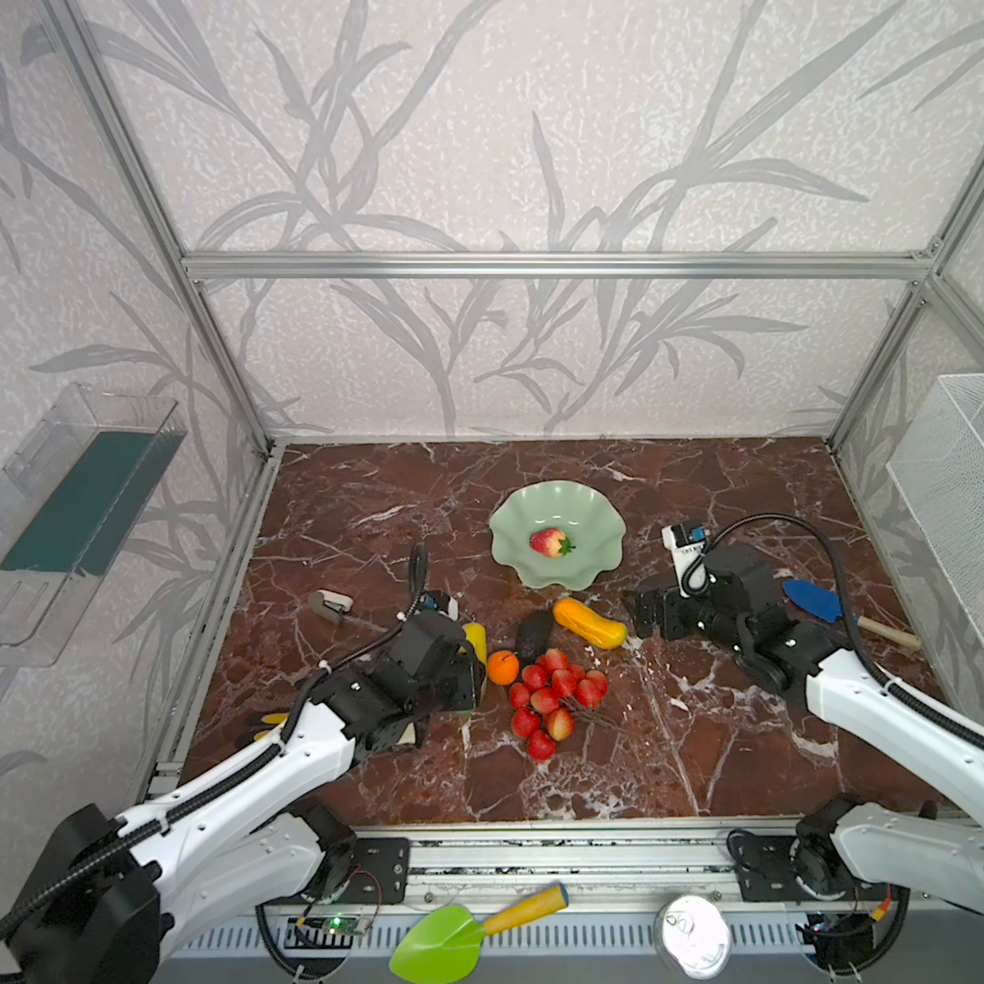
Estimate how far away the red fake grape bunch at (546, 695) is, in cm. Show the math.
Opposite edges: (519, 672), (572, 718)
True size: about 9.7 cm
Size in the image = sqrt((572 - 519)^2 + (718 - 672)^2) = 70 px
Focal length: about 600 px
Depth = focal length * true size / size in the image = 600 * 9.7 / 70 = 83.1 cm
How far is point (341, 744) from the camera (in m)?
0.54
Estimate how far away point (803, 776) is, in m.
0.83
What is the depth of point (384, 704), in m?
0.59
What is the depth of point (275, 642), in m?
0.96
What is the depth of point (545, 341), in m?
1.11
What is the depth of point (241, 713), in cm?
88.6
